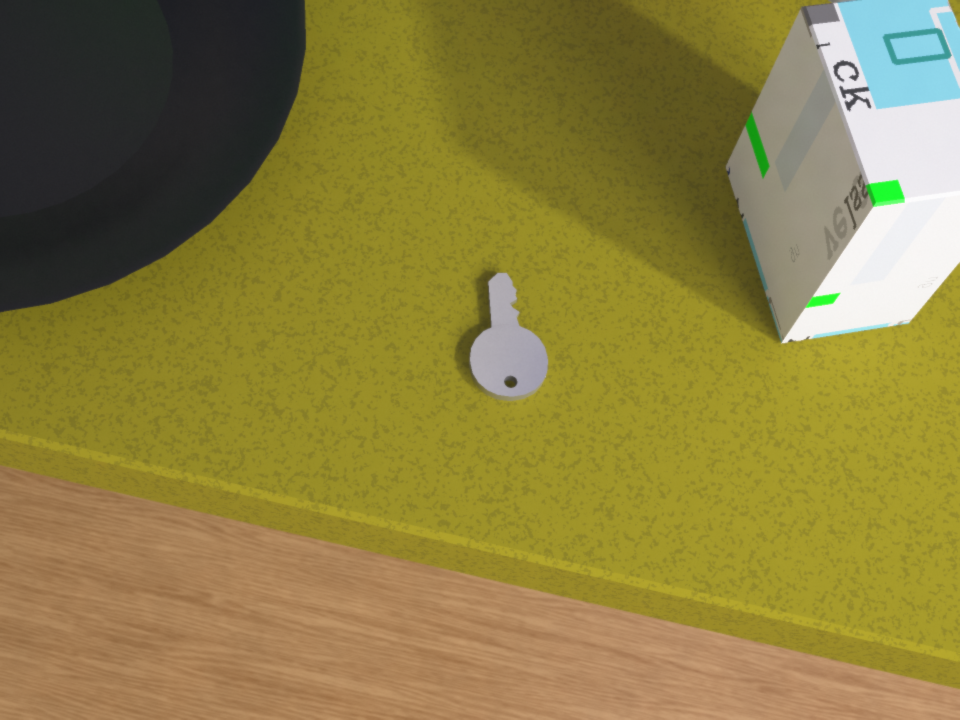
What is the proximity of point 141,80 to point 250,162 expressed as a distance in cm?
5.9

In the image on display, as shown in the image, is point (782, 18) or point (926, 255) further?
point (782, 18)

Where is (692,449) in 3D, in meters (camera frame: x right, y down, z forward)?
(0.064, 0.027, 0.455)

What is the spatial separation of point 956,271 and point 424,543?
0.638 feet

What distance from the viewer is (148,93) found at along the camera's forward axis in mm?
481

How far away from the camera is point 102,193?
463 millimetres

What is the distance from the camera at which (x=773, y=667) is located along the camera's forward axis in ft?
4.61

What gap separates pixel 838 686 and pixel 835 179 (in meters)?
1.08

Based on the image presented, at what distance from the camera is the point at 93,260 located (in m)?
0.44

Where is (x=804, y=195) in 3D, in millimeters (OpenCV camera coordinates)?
(93, -47, 437)

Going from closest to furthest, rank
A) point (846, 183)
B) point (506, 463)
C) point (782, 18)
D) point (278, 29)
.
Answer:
point (846, 183) < point (506, 463) < point (278, 29) < point (782, 18)

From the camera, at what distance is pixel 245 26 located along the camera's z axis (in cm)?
48.2

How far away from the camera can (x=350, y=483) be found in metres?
0.44

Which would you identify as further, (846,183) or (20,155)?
(20,155)

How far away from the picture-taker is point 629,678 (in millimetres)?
1388

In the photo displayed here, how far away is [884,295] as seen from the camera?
1.486 feet

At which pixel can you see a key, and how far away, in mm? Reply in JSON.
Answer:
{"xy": [507, 349], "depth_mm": 458}

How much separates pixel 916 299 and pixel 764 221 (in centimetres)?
5.2
